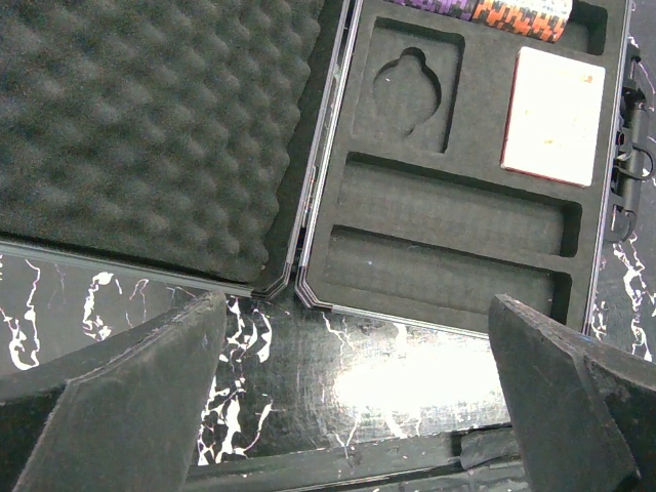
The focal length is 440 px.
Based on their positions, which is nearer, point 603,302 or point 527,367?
point 527,367

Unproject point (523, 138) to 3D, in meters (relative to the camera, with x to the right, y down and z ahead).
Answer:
(0.138, -0.075, 0.302)

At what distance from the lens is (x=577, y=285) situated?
0.981 feet

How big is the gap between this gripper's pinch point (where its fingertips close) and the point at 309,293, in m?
0.14

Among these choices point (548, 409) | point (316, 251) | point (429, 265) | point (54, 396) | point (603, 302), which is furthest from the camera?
point (603, 302)

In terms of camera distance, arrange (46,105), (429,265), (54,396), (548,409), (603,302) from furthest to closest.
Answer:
(603,302), (429,265), (46,105), (548,409), (54,396)

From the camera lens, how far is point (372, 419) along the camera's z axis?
0.34 metres

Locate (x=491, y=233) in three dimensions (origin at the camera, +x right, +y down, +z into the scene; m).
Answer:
(0.122, -0.009, 0.320)

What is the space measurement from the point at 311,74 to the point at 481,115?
12.3cm

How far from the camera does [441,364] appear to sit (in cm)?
34.2

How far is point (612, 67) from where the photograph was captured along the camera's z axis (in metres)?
0.32

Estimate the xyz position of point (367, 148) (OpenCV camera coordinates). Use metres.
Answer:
(0.028, -0.067, 0.304)

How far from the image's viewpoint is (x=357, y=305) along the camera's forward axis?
29.2 centimetres

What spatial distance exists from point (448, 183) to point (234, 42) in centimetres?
17.2

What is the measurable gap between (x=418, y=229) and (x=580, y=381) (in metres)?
0.22

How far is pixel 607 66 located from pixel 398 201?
0.19m

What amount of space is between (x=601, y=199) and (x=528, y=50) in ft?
0.39

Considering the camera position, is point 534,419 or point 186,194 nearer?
point 534,419

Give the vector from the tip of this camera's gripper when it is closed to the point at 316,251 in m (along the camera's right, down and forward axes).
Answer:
(-0.016, -0.015, 0.147)

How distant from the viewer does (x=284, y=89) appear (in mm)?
298

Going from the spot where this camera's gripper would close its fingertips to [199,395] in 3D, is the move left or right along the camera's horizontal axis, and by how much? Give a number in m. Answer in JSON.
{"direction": "left", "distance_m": 0.046}

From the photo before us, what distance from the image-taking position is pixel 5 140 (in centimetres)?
19.6

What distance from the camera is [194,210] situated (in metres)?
0.26

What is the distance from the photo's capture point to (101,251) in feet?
0.74

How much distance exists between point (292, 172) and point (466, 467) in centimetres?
26.3

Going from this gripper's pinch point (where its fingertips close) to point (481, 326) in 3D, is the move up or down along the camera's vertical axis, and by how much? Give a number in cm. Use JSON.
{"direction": "down", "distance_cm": 3.5}

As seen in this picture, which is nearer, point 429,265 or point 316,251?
point 316,251
